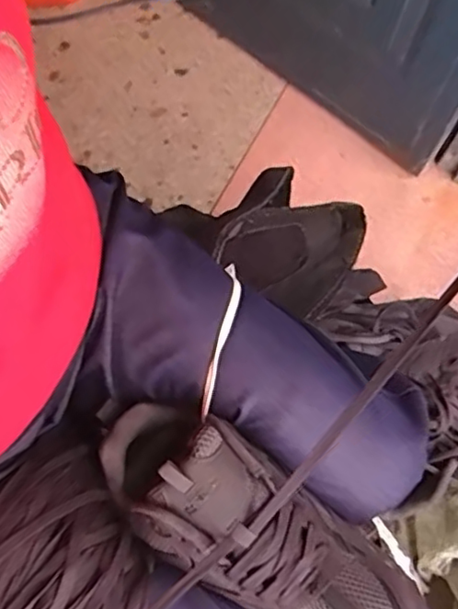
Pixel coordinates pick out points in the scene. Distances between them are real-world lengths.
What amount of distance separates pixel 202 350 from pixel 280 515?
122 mm

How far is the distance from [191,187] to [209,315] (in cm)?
61.5

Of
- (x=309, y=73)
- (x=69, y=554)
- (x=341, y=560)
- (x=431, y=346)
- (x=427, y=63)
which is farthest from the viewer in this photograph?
(x=309, y=73)

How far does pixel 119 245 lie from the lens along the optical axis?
0.455 m

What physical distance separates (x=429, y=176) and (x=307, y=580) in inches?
31.47

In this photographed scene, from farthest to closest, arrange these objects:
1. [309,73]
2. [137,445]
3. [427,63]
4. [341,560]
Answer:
[309,73], [427,63], [137,445], [341,560]

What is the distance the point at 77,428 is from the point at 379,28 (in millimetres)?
683

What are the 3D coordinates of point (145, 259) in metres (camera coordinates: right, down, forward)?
(-0.063, -0.034, 0.454)

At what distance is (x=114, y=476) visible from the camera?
0.435 meters

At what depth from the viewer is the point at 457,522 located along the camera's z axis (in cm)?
67.5

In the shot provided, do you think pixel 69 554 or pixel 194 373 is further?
pixel 194 373

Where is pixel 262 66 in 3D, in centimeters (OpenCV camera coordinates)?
(5.6, -42.0, 110.1)

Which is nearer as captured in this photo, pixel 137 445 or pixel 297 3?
pixel 137 445

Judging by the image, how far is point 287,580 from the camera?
394 millimetres

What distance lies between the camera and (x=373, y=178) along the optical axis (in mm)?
1041

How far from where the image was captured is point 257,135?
1.058m

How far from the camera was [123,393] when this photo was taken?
1.512 ft

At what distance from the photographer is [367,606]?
39.3 cm

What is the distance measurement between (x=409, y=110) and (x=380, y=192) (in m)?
0.157

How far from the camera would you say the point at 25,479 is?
1.308 feet

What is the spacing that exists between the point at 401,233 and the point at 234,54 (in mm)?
440

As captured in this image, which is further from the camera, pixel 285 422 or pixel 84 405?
pixel 84 405

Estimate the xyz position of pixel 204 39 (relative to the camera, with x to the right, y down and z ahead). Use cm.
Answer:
(-4.7, -48.1, 112.5)
